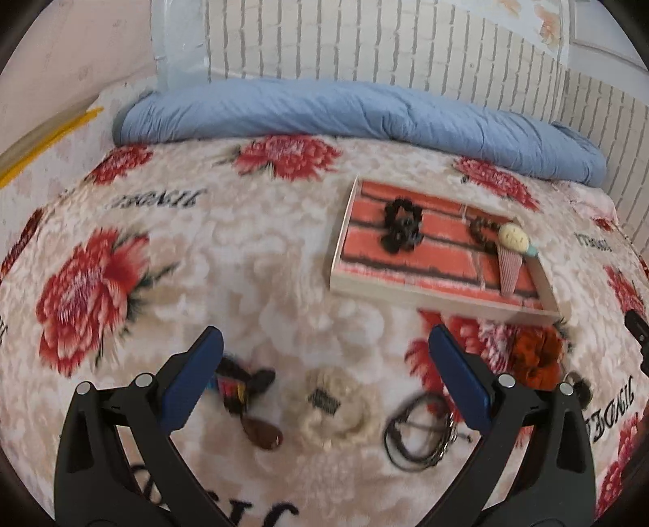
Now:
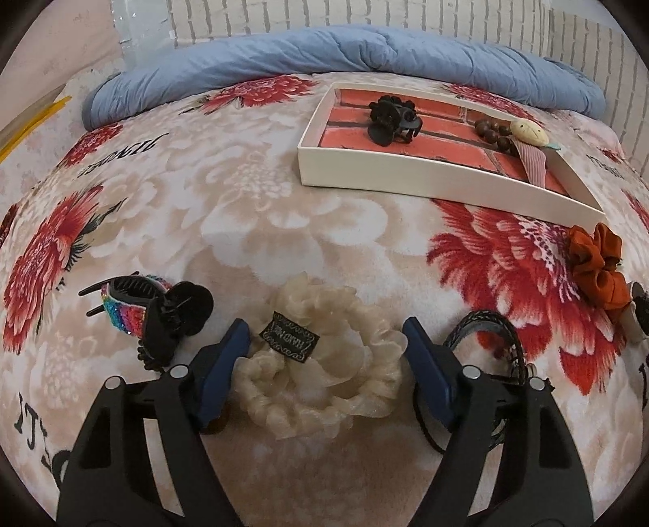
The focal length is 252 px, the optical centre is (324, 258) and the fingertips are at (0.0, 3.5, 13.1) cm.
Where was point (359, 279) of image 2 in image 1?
[362, 367]
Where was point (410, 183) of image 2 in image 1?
[404, 300]
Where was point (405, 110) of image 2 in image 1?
[413, 227]
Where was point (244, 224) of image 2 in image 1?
[292, 324]
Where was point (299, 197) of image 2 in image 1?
[327, 302]
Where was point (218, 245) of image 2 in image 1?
[275, 338]
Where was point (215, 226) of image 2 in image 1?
[270, 322]
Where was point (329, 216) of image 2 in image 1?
[346, 321]
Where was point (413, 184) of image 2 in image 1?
[406, 301]
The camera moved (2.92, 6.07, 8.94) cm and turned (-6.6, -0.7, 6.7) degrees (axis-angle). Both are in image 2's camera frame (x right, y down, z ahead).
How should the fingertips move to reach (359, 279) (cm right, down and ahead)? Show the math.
In image 1: (362, 367)
Lens distortion: too large to triangulate
Depth ~ 13.7 cm
Right of the camera = (x - centre x) * depth / focal length = (359 - 324) * 13.7 / 252 = 1.9 cm
Down from the camera = (y - centre y) * depth / focal length = (279 - 258) * 13.7 / 252 = 1.1 cm
Offset = (right, down, depth) - fingertips = (1.9, 1.1, 13.7) - (0.0, 3.5, 13.1) = (1.9, -2.4, 0.6) cm
Between the fingers? no
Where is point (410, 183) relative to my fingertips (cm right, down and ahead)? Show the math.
In image 1: (404, 300)
Lens distortion: too large to triangulate
Depth ~ 17.3 cm
Right of the camera ~ 6.4 cm
Down from the camera ~ -5.6 cm
Offset = (right, down, depth) - fingertips = (6.4, -5.6, 17.3) - (0.0, 3.5, 13.1) = (6.4, -9.1, 4.2) cm
Between the fingers? no
